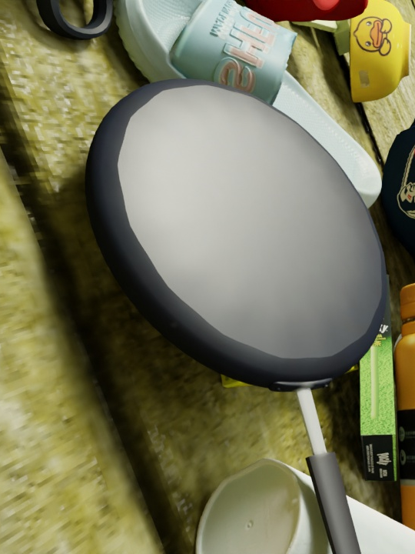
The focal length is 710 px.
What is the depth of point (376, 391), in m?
0.566
